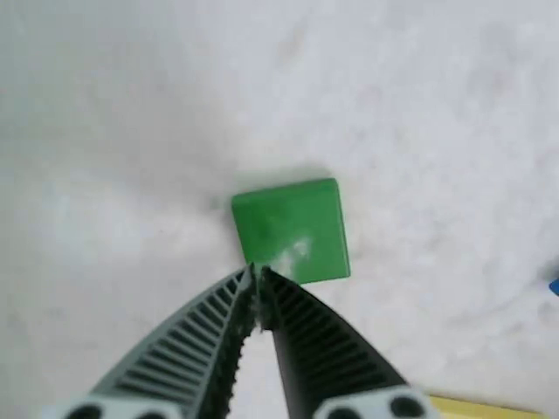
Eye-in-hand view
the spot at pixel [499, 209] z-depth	5.5 inches
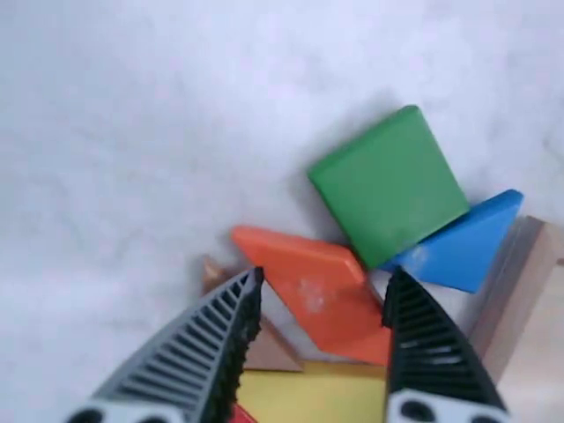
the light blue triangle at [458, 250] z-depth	4.7 inches
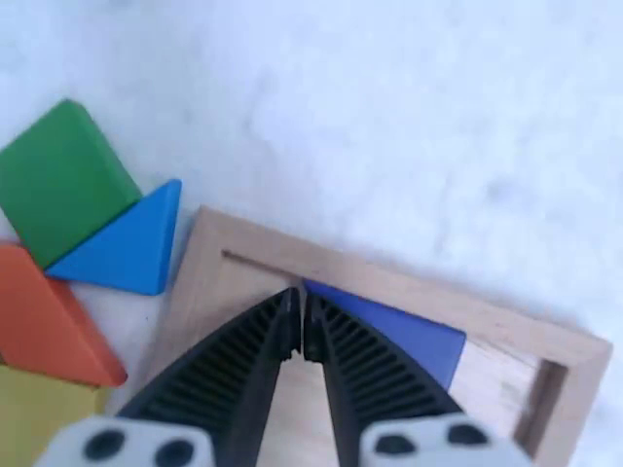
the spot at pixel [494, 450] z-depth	2.8 inches
